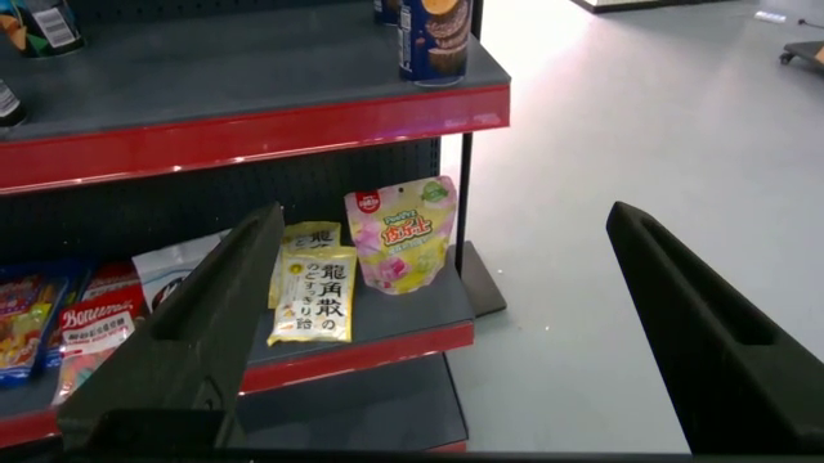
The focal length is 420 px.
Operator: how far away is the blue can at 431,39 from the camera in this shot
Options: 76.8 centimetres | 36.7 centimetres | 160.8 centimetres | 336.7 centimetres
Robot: 36.7 centimetres
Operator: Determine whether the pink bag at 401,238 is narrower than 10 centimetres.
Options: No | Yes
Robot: No
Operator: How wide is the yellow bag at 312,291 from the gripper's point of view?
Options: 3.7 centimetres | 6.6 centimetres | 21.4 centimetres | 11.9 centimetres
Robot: 11.9 centimetres
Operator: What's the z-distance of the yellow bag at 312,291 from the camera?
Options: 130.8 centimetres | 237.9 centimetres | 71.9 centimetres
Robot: 71.9 centimetres
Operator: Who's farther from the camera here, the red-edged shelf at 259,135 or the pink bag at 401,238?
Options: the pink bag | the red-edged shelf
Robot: the pink bag
